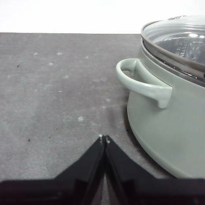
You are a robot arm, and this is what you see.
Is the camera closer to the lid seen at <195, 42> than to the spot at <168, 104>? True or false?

False.

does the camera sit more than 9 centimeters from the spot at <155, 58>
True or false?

True.

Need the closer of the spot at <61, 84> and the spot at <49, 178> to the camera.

The spot at <49, 178>.

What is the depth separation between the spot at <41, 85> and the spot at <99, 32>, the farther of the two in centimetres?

Roughly 33.6 centimeters.

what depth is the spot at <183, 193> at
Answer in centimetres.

Roughly 5.2 centimeters.

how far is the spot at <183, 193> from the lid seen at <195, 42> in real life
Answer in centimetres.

Roughly 31.9 centimeters.

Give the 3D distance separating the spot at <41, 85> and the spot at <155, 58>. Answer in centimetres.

Roughly 27.7 centimeters.

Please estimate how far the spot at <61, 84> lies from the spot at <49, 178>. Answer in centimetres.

Roughly 22.5 centimeters.

